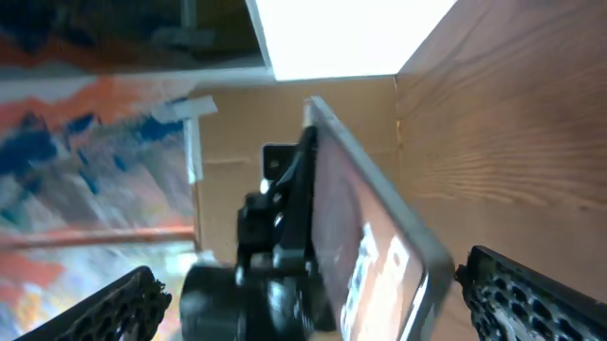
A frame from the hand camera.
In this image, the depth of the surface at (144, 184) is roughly 882 mm.
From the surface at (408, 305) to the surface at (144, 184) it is 933 mm.
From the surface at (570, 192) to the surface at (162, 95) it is 928 mm.
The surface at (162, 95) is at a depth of 895 mm.
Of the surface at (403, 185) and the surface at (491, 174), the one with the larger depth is the surface at (403, 185).
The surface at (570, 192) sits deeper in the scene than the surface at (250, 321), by 84 mm.
